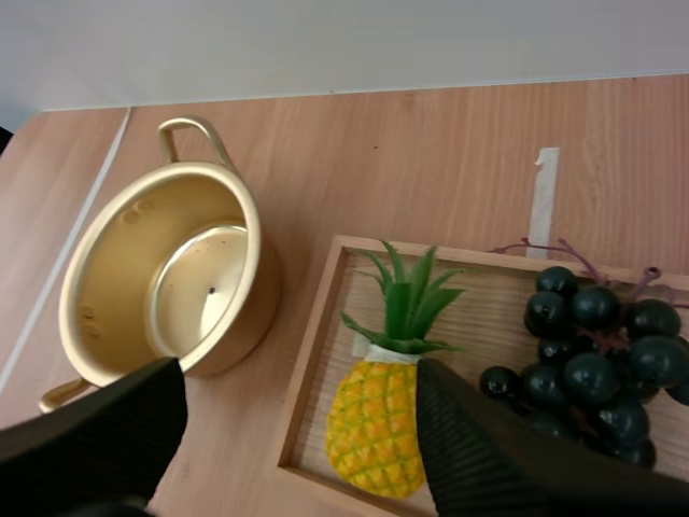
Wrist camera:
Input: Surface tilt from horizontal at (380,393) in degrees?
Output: Roughly 11 degrees
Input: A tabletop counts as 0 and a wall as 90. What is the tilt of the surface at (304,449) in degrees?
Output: Roughly 2 degrees
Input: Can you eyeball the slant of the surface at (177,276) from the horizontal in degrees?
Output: Roughly 11 degrees
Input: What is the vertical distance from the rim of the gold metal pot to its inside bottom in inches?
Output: Roughly 2.9 inches
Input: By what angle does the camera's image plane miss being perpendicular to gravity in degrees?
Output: Roughly 31 degrees
